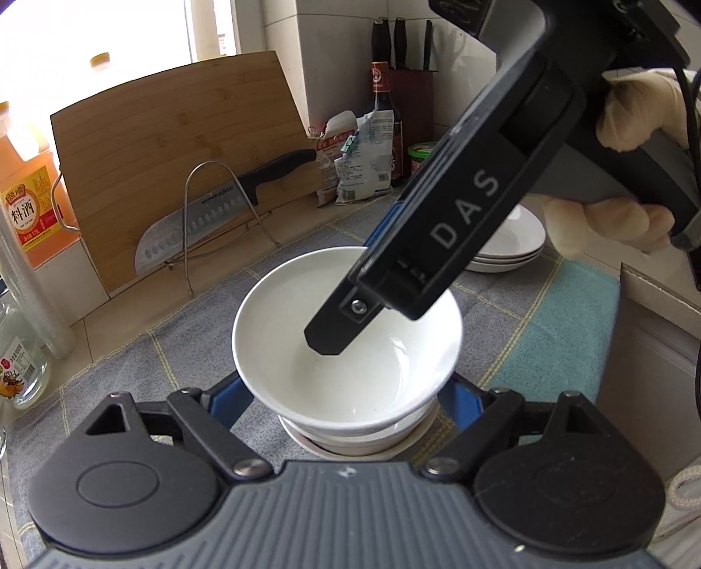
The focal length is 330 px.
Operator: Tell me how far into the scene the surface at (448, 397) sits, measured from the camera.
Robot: 4.7 in
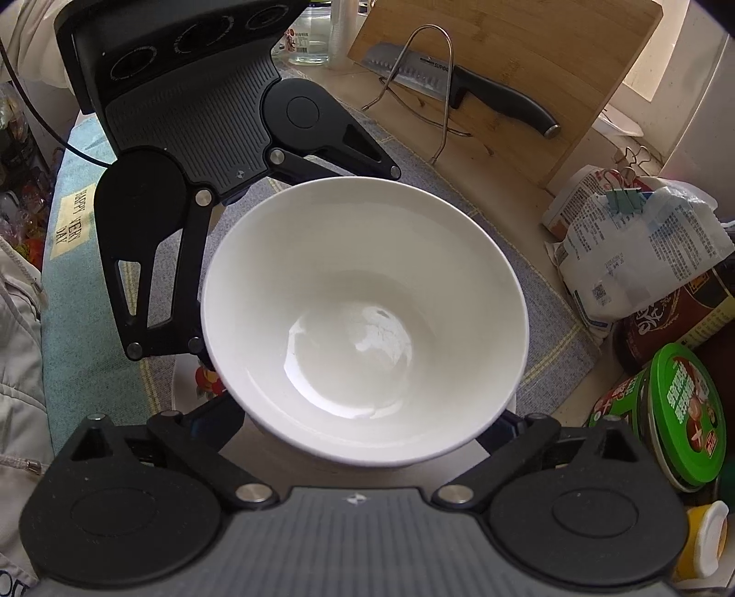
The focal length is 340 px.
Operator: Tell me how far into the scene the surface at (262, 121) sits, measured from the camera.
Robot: 6.6 in
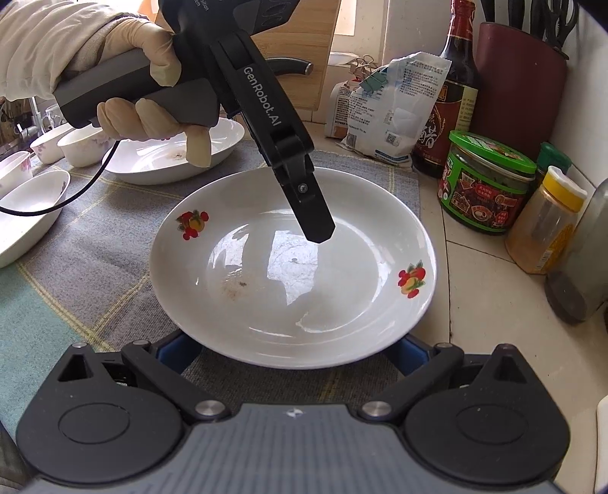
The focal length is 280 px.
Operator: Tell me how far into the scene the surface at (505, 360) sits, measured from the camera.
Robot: 2.6 in
